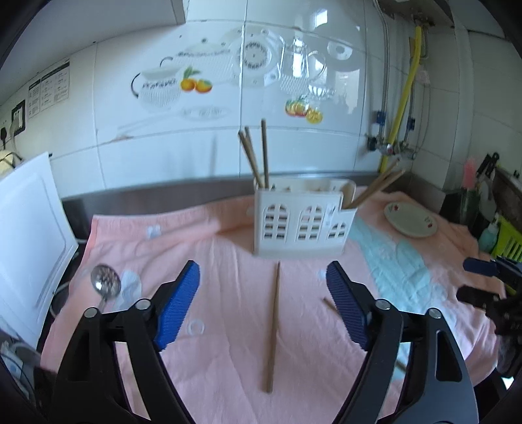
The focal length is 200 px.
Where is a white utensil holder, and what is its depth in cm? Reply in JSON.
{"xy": [299, 221], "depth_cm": 34.2}
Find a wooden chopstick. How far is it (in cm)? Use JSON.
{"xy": [247, 147], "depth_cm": 26.3}
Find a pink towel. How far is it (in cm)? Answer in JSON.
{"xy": [216, 370], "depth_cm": 18.7}
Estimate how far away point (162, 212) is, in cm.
41.0
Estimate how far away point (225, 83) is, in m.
0.34
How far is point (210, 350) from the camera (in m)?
0.21
